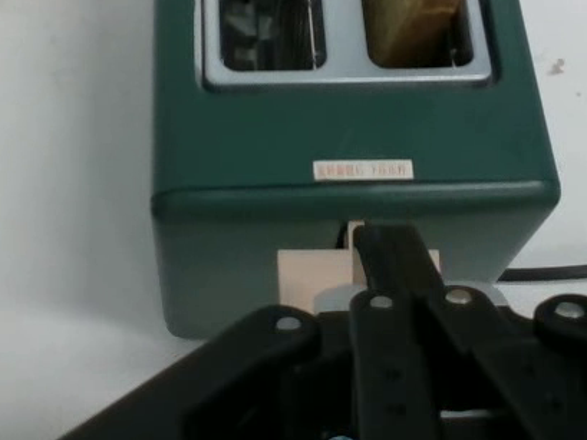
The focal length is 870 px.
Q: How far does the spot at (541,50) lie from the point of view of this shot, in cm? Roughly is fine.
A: 47 cm.
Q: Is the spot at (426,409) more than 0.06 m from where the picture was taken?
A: yes
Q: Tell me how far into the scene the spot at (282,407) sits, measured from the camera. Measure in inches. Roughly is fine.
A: The camera is 5 in from the spot at (282,407).
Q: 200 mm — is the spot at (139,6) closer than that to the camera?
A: no
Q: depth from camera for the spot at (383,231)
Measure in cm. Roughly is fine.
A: The spot at (383,231) sits about 19 cm away.
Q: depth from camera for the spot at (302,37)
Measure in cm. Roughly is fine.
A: About 32 cm from the camera.
